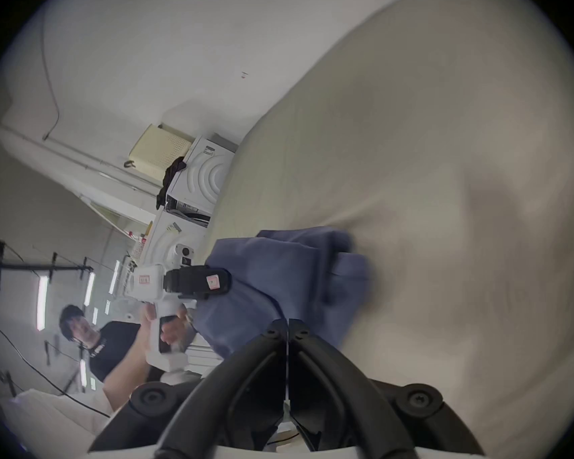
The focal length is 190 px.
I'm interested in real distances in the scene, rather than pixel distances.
**Question:** Please give distance of the spot at pixel (x=317, y=93) from the spot at pixel (x=255, y=97). Reply in plain English.
**Answer:** Best guess: 82.6 cm.

**Question:** i need the depth for the spot at pixel (x=384, y=154)
Reply in plain English.
**Answer:** The spot at pixel (x=384, y=154) sits about 17.5 cm away.

**Question:** Check whether the spot at pixel (x=317, y=93) lies at a greater depth than the spot at pixel (x=318, y=299).
**Answer:** Yes.

**Question:** Depth ordering question: the spot at pixel (x=209, y=183) in front of the spot at pixel (x=255, y=97) relative to the camera?
**Answer:** No.

**Question:** Find the depth of the spot at pixel (x=402, y=381). Reply in plain English.
**Answer:** Approximately 8.5 cm.

